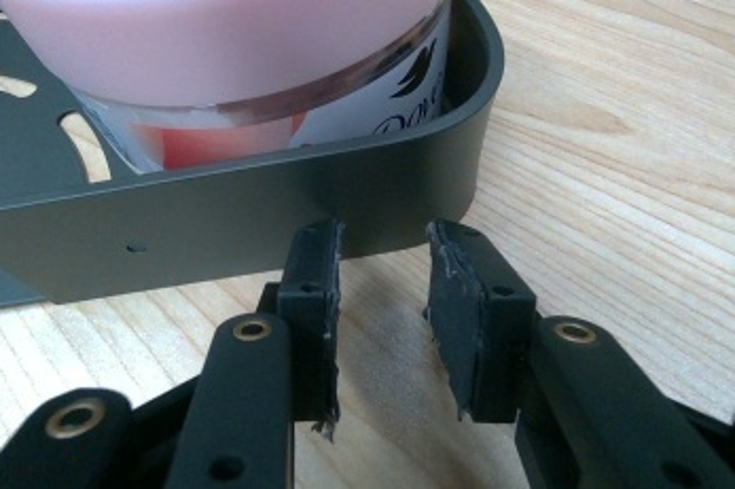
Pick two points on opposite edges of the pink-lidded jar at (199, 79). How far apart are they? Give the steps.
Real size ≈ 7.6 cm
Opposite edges: (62, 79), (441, 79)
Size in pixels = 441 - 62 = 379 px
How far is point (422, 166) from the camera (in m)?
0.093
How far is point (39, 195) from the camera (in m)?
0.090
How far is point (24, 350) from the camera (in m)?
0.117
